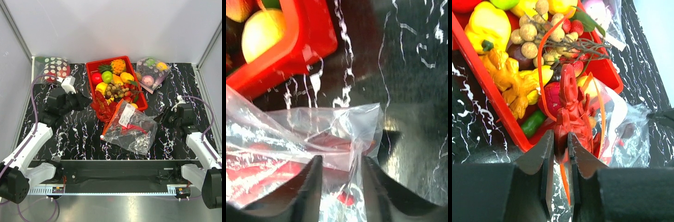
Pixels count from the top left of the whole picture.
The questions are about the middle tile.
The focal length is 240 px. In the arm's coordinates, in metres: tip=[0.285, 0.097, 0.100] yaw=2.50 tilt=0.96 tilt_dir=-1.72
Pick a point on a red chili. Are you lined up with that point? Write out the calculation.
Red chili: at (251, 170)
Spot straight below the gripper: (395, 144)
Gap right in the image ≈ -0.110 m
Gap up in the image ≈ -0.023 m
Image right, in the arm's axes = (cos(yaw), sin(yaw)) = (cos(2.50), sin(2.50)) = (-0.801, 0.598)
Image up, in the arm's axes = (-sin(yaw), cos(yaw)) = (-0.598, -0.801)
Move = gap right · image right + gap up · image up = -0.110 · (-0.801, 0.598) + (-0.023) · (-0.598, -0.801) = (0.102, -0.047) m
Target = tip + move = (0.285, 0.097) + (0.102, -0.047) = (0.387, 0.050) m
Length of the move = √(0.102² + (-0.047)²) = 0.112 m
Lined up (within 0.02 m)? 0.112 ≥ 0.02, so no
